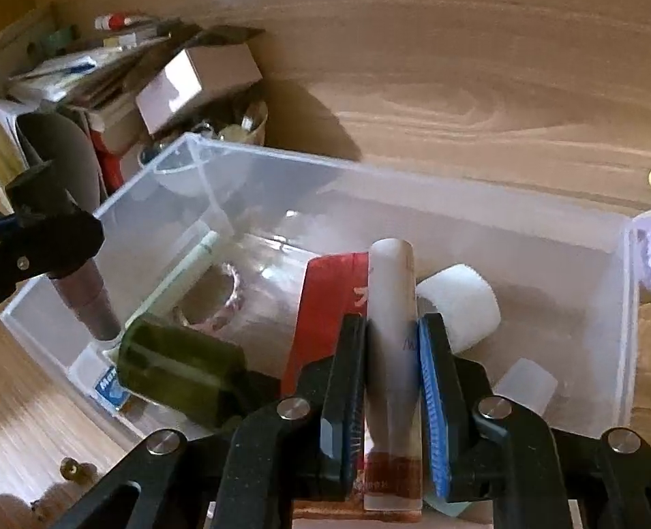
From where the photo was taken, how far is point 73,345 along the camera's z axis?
0.687 ft

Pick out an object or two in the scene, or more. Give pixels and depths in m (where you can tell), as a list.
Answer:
- clear bin [626, 318]
- pale tube [392, 311]: 0.120 m

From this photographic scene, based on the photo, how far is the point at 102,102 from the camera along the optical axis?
0.278 metres

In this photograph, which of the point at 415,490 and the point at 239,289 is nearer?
the point at 415,490

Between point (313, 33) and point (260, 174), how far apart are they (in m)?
0.119

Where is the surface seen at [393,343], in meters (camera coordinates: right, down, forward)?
(0.018, 0.022, 0.114)

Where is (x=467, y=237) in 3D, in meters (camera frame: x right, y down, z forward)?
(0.068, -0.013, 0.194)

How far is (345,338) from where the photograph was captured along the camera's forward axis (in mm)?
109

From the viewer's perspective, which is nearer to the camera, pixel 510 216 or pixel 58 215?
pixel 58 215

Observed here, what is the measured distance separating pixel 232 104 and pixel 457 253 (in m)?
0.207

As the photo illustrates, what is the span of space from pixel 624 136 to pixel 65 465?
1.315 feet

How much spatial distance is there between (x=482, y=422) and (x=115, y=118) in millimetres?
324

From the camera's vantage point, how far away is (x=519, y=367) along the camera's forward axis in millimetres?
157

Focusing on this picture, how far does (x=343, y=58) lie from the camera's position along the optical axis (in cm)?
27.3

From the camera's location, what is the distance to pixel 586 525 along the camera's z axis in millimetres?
57

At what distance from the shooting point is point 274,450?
0.070m

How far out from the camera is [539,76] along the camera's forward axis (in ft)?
0.709
